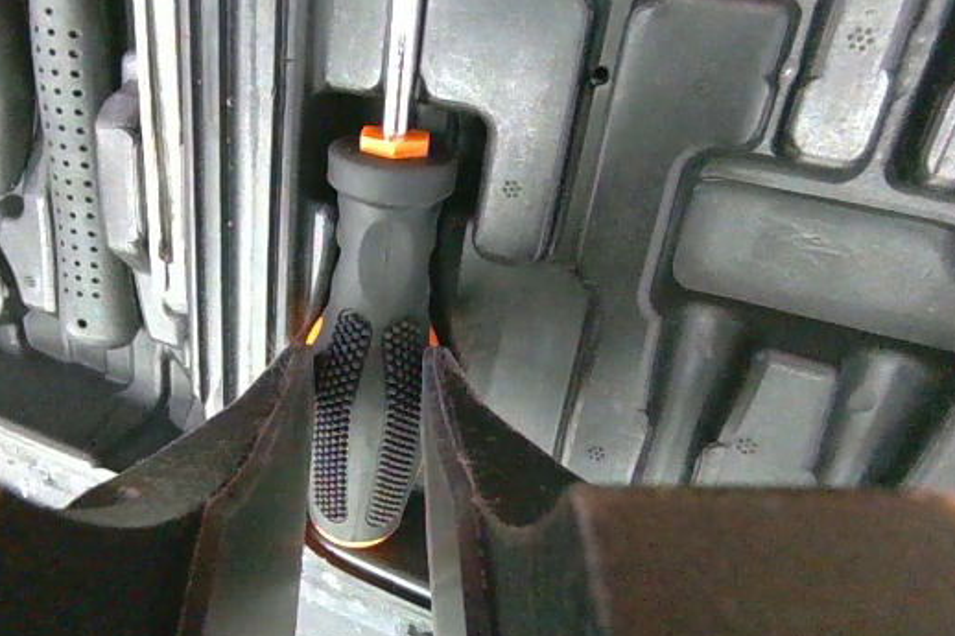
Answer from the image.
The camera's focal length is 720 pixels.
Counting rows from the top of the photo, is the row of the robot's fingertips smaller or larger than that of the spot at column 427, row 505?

Smaller

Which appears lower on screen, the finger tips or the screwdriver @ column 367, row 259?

The finger tips

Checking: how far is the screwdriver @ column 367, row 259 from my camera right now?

13.5 centimetres

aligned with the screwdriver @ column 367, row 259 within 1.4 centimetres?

No

